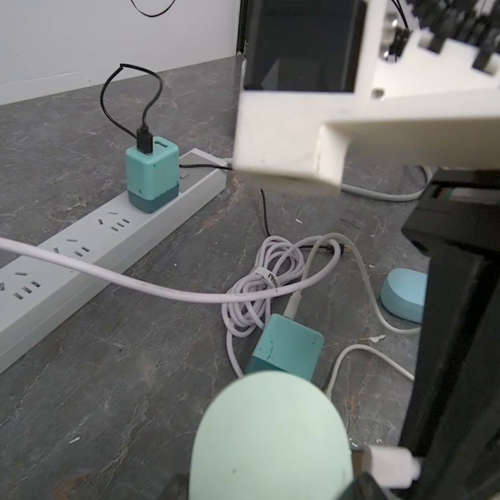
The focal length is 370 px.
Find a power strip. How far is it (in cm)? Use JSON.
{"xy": [9, 311], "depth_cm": 23.0}
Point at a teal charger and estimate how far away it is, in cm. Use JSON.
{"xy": [151, 168], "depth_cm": 28.6}
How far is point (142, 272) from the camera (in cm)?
31.1
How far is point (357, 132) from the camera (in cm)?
10.4
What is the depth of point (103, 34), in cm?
54.8
